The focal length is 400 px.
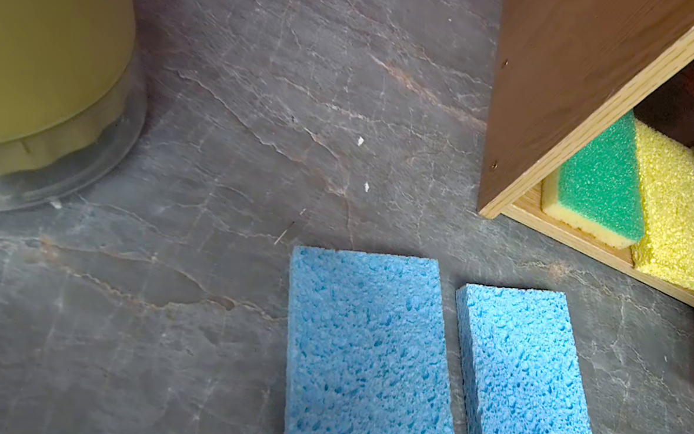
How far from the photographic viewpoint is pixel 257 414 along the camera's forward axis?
17.2 centimetres

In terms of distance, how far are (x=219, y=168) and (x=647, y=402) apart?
29.7 cm

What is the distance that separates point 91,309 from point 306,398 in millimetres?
89

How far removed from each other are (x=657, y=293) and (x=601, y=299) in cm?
6.7

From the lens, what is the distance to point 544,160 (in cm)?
19.6

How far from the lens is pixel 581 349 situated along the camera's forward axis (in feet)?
0.756

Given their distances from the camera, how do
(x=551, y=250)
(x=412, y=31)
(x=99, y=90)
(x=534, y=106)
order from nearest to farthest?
1. (x=99, y=90)
2. (x=534, y=106)
3. (x=551, y=250)
4. (x=412, y=31)

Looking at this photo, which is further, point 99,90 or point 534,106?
point 534,106

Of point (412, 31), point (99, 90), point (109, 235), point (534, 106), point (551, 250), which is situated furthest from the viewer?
point (412, 31)

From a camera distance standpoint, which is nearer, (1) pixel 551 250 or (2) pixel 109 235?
(2) pixel 109 235

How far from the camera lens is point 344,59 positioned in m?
0.271

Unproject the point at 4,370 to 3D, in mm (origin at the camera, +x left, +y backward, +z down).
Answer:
(117, -161, 51)

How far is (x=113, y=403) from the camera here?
16.3cm

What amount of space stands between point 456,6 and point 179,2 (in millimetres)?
206

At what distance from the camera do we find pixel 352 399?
0.169 meters

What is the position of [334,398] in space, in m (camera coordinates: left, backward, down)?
(0.004, -0.167, 0.072)

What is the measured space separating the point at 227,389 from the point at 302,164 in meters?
0.112

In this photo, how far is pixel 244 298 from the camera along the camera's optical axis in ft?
0.627

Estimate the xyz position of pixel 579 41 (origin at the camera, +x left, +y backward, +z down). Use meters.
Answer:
(-0.126, -0.204, -0.089)

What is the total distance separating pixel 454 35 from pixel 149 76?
215mm

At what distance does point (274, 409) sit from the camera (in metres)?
0.174

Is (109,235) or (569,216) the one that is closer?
(109,235)

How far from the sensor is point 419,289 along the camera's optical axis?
19.9cm
